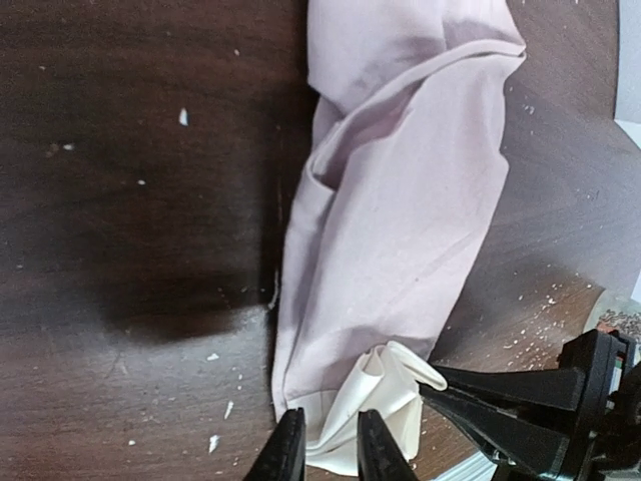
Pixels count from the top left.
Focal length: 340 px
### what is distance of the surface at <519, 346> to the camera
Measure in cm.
It's roughly 23.4 cm from the lens.

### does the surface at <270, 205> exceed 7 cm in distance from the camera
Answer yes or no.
Yes.

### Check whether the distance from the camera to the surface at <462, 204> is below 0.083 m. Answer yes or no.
No.

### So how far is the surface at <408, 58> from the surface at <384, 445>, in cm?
My estimate is 11.4 cm.

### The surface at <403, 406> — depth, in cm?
The surface at <403, 406> sits about 12.2 cm away.

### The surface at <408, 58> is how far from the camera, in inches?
Approximately 3.8 in.

